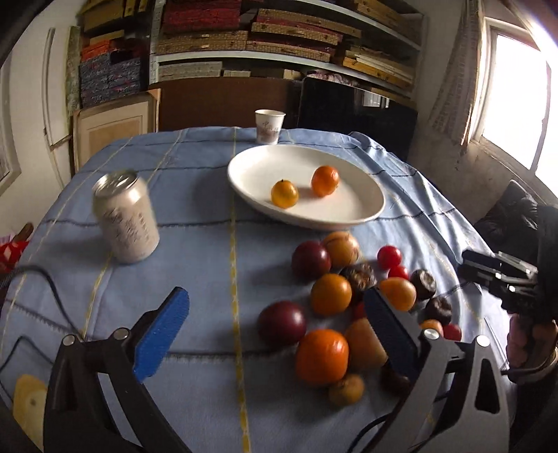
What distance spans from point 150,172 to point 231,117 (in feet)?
3.23

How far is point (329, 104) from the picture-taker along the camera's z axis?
1.13m

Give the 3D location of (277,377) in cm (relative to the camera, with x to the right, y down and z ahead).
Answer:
(0.1, 11.6, 14.1)

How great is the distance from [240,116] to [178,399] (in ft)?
4.39

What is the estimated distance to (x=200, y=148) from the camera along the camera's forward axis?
0.45 m

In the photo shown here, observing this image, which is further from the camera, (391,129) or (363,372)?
(391,129)

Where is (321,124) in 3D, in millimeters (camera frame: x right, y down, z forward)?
(285, -657, 1205)

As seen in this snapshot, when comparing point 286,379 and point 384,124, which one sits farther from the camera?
point 384,124

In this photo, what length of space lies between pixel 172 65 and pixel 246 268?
1.36 meters

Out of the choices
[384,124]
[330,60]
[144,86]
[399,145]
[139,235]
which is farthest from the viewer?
[399,145]

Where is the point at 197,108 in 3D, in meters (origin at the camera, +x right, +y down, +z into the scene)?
(-0.467, -0.724, 1.069)

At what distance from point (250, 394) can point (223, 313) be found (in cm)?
7.8

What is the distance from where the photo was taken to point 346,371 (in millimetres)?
133

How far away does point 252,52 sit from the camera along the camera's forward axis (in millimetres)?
937

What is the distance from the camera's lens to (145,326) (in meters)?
0.07

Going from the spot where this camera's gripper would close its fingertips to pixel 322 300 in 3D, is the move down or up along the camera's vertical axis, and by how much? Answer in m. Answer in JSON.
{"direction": "down", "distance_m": 0.027}

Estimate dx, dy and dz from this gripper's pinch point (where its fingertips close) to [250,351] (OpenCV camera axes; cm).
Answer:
(-2.1, 6.6, 2.5)

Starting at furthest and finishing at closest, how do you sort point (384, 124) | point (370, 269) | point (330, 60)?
1. point (384, 124)
2. point (330, 60)
3. point (370, 269)

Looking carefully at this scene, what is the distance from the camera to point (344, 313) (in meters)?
0.19

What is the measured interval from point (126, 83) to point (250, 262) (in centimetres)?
149.2

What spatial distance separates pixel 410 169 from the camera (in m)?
0.51

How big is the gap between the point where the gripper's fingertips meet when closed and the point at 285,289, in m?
0.08

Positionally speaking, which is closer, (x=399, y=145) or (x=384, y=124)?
(x=384, y=124)

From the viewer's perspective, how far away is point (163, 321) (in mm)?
78

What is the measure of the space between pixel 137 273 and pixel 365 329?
226mm

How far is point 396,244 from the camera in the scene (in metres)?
0.28

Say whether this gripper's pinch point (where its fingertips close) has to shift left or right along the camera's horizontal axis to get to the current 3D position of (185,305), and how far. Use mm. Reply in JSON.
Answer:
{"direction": "left", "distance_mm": 49}
